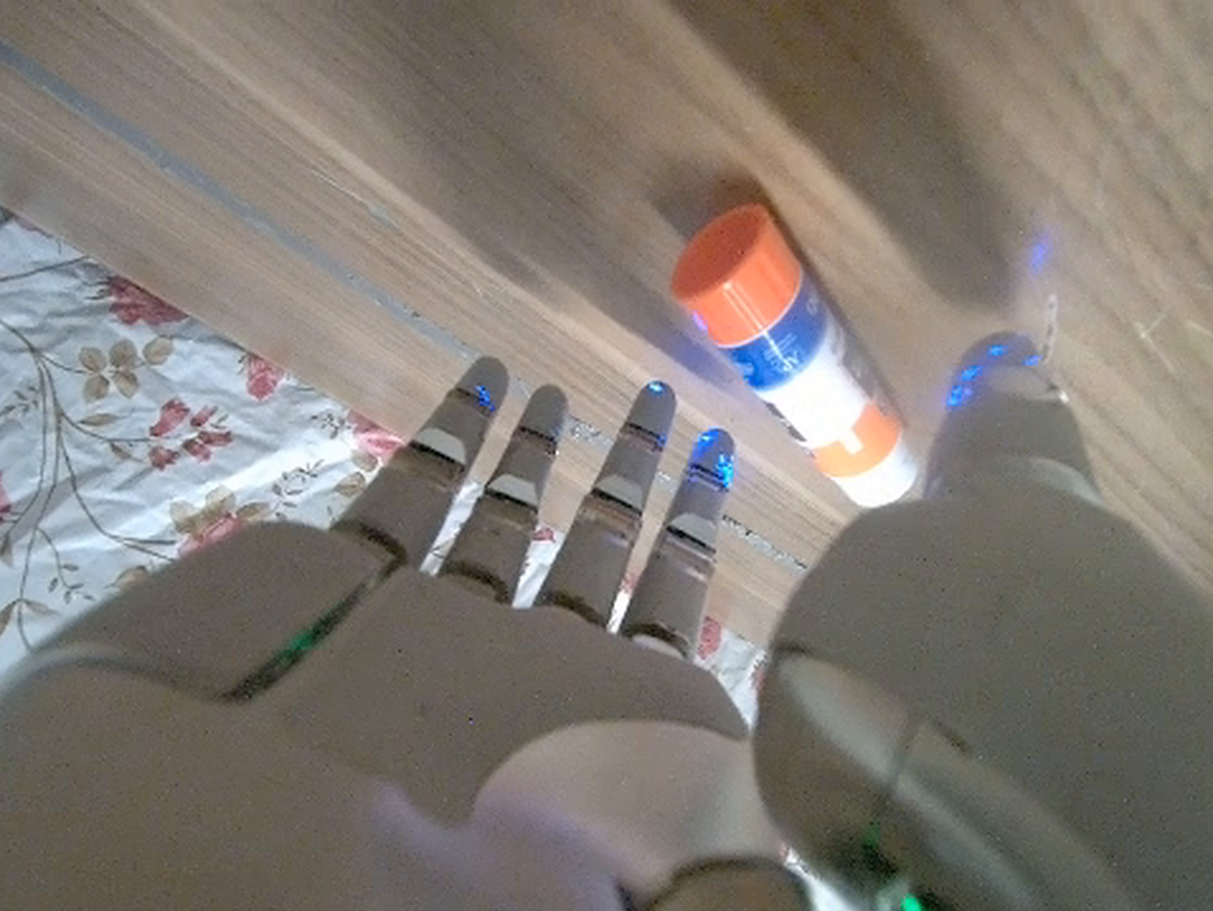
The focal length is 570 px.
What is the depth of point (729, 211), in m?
0.14
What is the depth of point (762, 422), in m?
0.22
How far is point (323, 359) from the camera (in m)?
0.39
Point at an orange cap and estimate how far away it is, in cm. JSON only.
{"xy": [734, 282], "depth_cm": 12.1}
